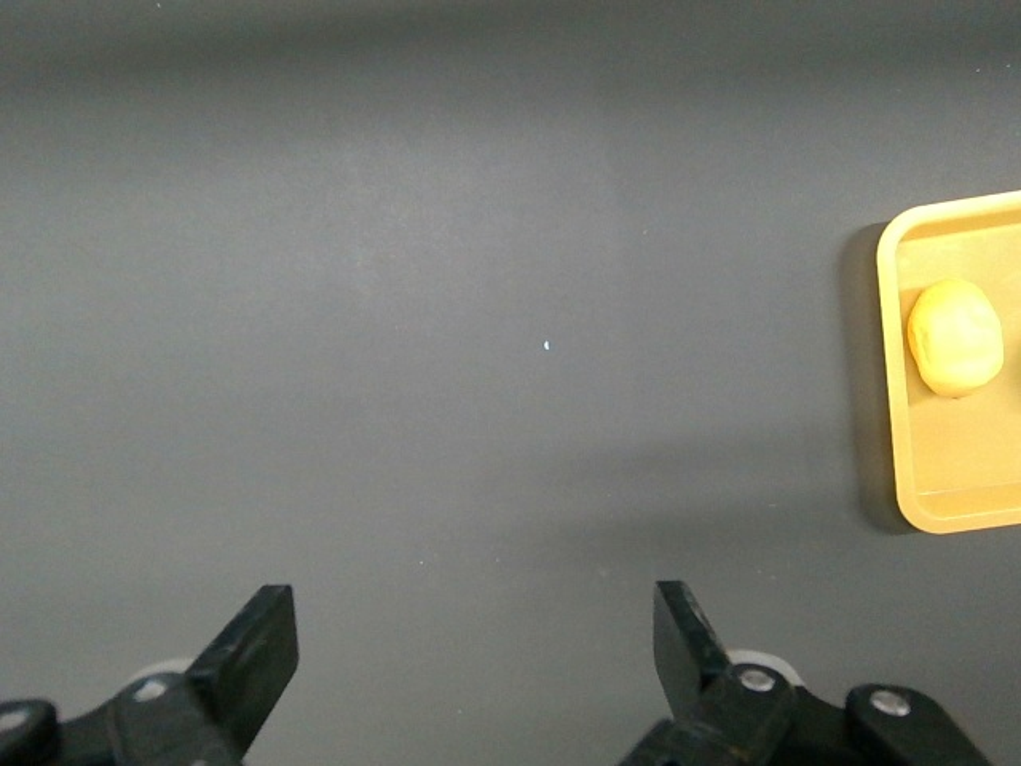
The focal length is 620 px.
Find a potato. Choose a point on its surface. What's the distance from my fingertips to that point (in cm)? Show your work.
Where the fingertips would meet: at (476, 623), depth ≈ 16.4 cm
Potato: at (953, 335), depth ≈ 46.6 cm
Ahead = object depth − fingertip depth = 46.6 − 16.4 = 30.2 cm
Right of the fingertips ≈ 34.3 cm
Down from the fingertips ≈ -10.3 cm
Total distance = √(ahead² + right² + down²) = √(30.2² + 34.3² + (-10.3)²) = 46.8 cm
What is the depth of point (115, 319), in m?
0.525
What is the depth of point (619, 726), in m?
0.556
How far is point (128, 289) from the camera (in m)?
0.522
